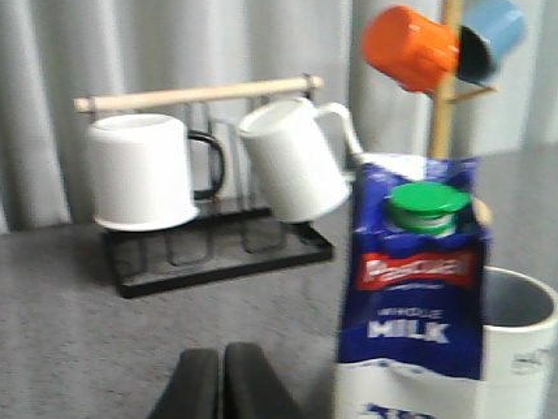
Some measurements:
- gripper opening for the green cap: 0.03 m
- nearer to lens (the green cap / the cup @ (x=146, y=193)): the green cap
